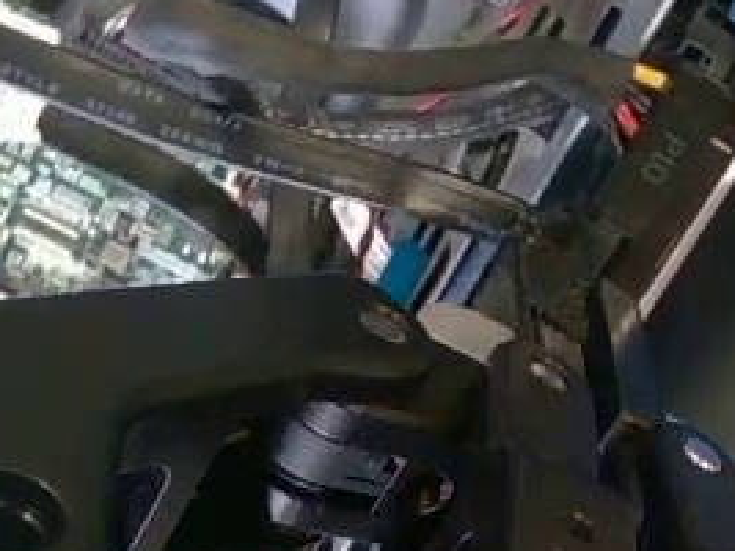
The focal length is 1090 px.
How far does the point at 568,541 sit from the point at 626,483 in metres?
0.029

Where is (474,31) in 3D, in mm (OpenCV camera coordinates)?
(27, -61, 278)

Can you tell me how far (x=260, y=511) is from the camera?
4.30 inches

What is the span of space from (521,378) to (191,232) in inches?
7.56

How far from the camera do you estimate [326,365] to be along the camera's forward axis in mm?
102

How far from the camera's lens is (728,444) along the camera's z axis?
0.212 metres

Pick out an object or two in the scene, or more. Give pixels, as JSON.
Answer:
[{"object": "flat black wire connector", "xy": [640, 147]}]

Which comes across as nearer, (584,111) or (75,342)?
(75,342)

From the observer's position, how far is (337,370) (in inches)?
4.02

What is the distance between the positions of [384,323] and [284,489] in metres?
0.019

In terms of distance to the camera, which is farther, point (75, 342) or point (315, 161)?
point (315, 161)

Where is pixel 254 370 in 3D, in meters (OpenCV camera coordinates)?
(-0.010, 0.008, 0.097)

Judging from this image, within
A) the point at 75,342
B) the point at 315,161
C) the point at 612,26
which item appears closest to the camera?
the point at 75,342

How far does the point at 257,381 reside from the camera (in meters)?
0.096

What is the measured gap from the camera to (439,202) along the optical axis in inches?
5.69

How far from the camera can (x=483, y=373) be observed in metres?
0.118

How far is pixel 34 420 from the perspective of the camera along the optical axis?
80 millimetres

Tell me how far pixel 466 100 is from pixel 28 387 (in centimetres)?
7.7
